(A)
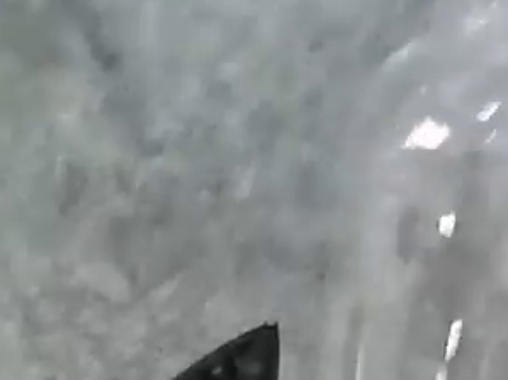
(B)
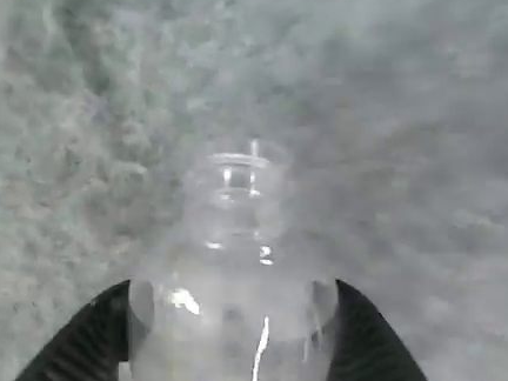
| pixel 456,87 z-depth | 11.9 cm |
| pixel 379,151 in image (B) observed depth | 12.6 cm |
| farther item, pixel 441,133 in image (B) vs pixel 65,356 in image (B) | Pixel 441,133 in image (B) |
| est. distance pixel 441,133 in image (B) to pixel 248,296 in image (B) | 5.9 cm |
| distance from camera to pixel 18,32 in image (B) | 11.6 cm |
